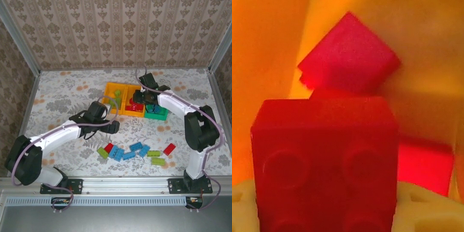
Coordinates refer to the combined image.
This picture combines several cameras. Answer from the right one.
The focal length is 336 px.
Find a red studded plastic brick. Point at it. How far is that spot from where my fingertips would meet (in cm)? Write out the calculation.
Where the fingertips would meet: pixel (325, 200), depth ≈ 9.3 cm
Red studded plastic brick: pixel (326, 168), depth ≈ 7.1 cm
Ahead = object depth - fingertip depth = 7.1 - 9.3 = -2.2 cm
Right of the fingertips ≈ 0.0 cm
Down from the fingertips ≈ -1.5 cm
Distance = √(ahead² + right² + down²) = √((-2.2)² + 0.0² + (-1.5)²) = 2.7 cm
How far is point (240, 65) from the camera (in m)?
0.156
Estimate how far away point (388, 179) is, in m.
0.071
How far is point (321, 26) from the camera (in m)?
0.200
